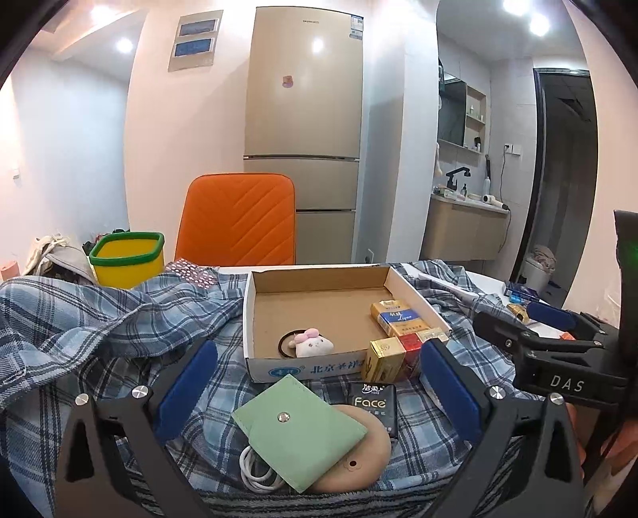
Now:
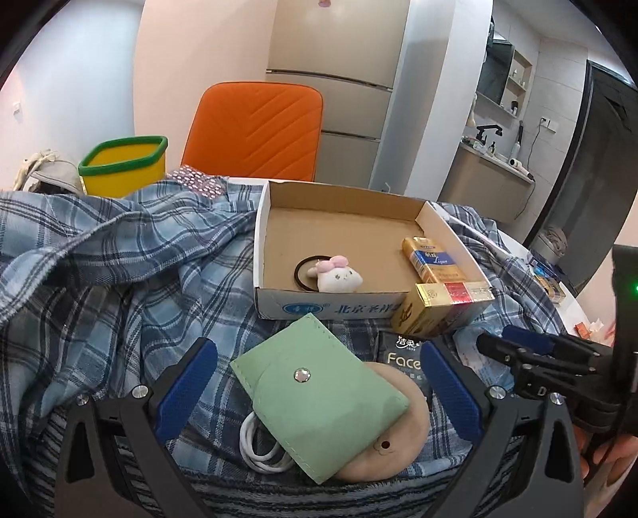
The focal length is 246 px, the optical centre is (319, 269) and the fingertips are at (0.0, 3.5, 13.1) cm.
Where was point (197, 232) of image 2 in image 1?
[197, 318]
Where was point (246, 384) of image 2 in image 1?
[243, 427]
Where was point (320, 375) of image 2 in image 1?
[297, 416]
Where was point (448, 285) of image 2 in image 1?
[401, 337]
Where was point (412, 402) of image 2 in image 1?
[372, 431]
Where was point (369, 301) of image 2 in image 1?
[337, 360]
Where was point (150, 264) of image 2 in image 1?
[163, 343]
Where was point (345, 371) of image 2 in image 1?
[316, 412]
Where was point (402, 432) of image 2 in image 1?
[366, 454]
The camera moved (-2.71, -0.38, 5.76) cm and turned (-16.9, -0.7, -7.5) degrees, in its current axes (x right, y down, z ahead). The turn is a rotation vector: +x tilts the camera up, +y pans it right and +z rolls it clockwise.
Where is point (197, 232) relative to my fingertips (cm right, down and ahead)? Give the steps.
Match in image 1: (197, 318)
Lens distortion: too large to triangulate
Depth by eye ≈ 23.0 cm
Right of the camera ≈ -12.6 cm
Down from the camera ≈ -3.8 cm
From the fingertips = (right, down, depth) − fingertips = (-12.6, -3.8, 23.0) − (0.0, 3.5, 13.1) = (-12.6, -7.3, 9.9) cm
Would closing now pinch that exact spot? no
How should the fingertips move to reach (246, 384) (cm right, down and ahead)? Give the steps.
Match in image 1: (243, 427)
Lens distortion: too large to triangulate
Depth by eye ≈ 13.5 cm
Right of the camera ≈ -4.5 cm
Down from the camera ≈ 7.2 cm
From the fingertips = (right, down, depth) − fingertips = (-4.5, 7.2, 13.5) − (0.0, 3.5, 13.1) = (-4.5, 3.7, 0.4) cm
Would closing now pinch that exact spot? no
